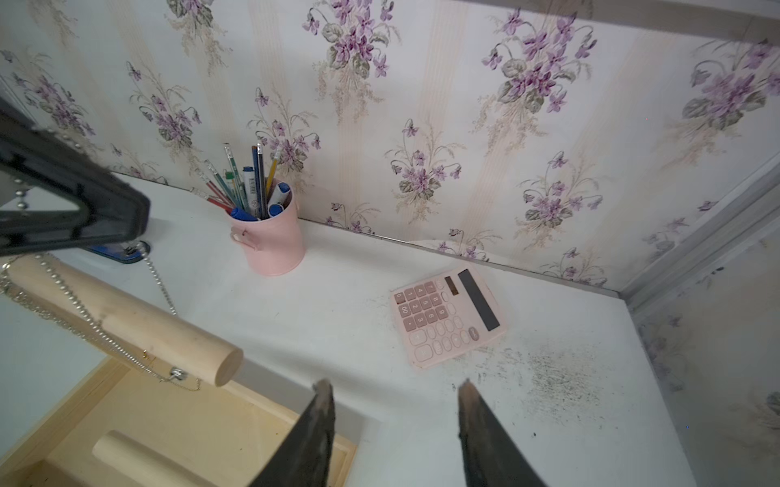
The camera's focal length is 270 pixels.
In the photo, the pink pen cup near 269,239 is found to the left of the gripper.
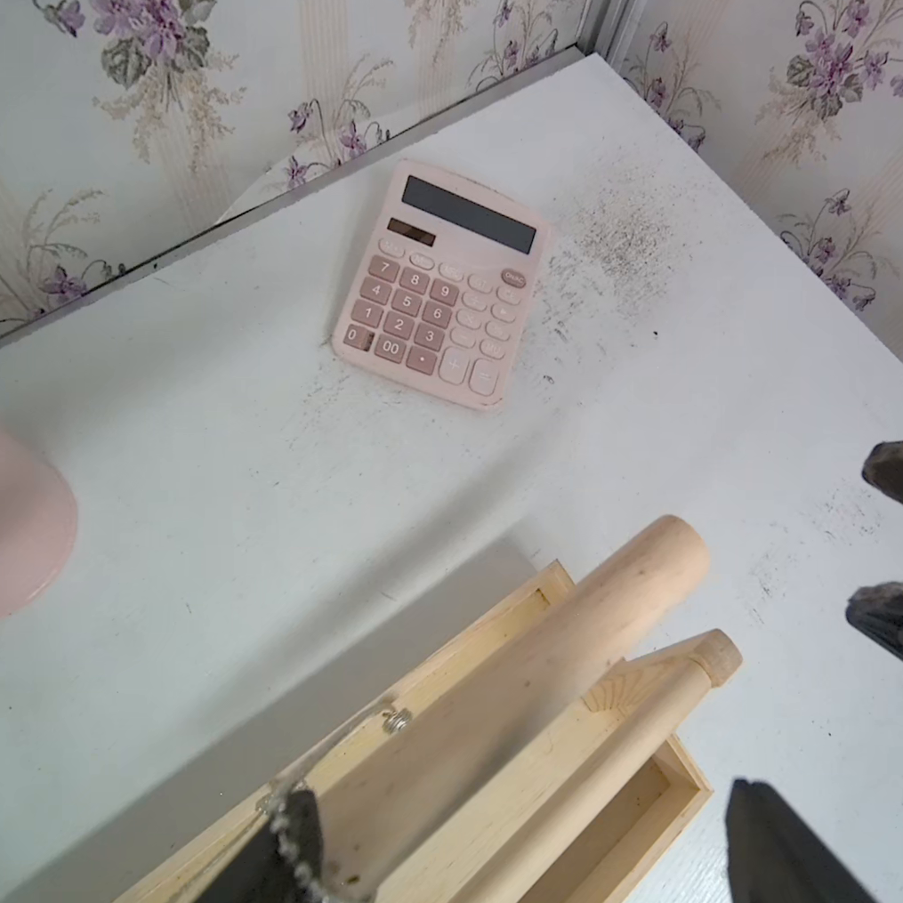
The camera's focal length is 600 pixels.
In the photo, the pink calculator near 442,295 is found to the left of the gripper.
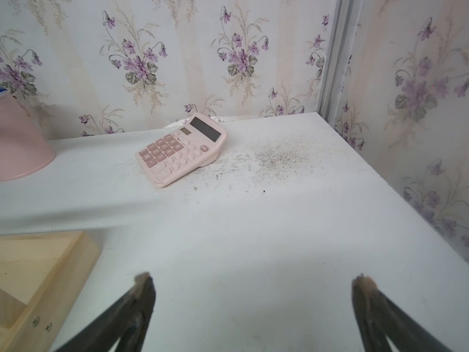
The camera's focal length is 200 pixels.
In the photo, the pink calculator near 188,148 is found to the left of the gripper.
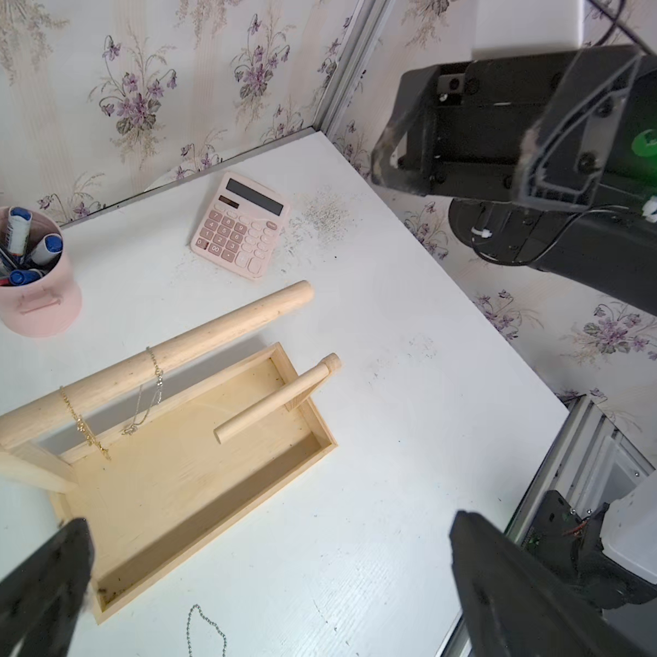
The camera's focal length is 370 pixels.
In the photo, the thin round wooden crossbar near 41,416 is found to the left of the gripper.
